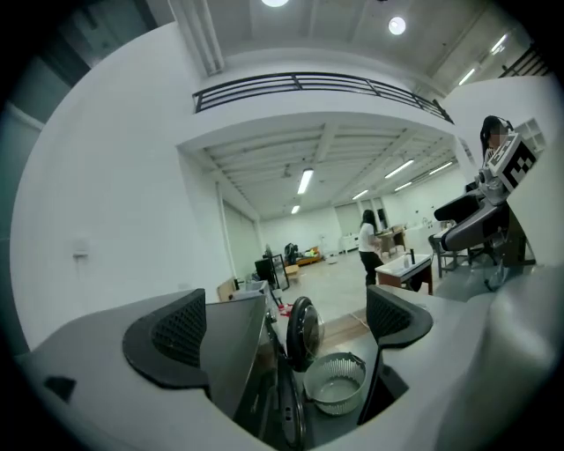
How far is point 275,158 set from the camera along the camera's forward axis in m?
2.412

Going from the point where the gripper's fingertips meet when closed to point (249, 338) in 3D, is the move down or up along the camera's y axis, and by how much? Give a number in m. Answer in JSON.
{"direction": "down", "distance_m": 0.266}

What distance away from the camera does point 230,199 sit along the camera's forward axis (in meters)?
3.287

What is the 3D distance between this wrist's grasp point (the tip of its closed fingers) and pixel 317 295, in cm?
318.9

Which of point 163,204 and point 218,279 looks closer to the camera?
point 163,204

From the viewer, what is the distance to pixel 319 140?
2093 millimetres

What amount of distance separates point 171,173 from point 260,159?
1619mm

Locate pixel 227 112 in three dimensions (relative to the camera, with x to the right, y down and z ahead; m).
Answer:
(-0.688, -1.352, 1.226)

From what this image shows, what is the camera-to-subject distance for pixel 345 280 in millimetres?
3210

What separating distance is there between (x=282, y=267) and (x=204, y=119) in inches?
149.64

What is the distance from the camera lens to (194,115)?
3.980 ft

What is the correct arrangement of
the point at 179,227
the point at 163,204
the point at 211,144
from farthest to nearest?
the point at 211,144 > the point at 179,227 > the point at 163,204

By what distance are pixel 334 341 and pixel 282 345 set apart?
1.000m

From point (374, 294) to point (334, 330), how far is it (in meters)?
1.775

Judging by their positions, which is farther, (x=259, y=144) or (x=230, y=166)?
(x=230, y=166)

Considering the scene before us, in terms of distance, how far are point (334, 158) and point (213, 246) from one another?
10.019 ft

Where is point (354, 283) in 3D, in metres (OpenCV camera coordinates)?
(1.653, 1.378, 2.867)

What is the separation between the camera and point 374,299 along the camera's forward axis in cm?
9.4

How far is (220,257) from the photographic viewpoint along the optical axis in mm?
1908

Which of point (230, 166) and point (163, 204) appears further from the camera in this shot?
point (230, 166)

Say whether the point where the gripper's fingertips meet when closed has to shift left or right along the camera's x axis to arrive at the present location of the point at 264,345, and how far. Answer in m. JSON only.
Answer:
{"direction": "left", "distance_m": 0.070}

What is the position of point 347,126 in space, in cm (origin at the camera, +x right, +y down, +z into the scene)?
(104.9, -170.0, 184.3)

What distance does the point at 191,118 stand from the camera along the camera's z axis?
120.9 centimetres

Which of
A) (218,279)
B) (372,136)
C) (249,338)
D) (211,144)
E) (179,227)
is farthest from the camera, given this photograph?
(372,136)

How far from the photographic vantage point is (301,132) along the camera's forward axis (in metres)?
1.872

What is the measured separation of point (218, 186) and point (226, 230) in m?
0.884

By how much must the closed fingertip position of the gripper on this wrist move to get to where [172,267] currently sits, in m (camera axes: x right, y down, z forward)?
(-0.979, 0.301, 0.804)
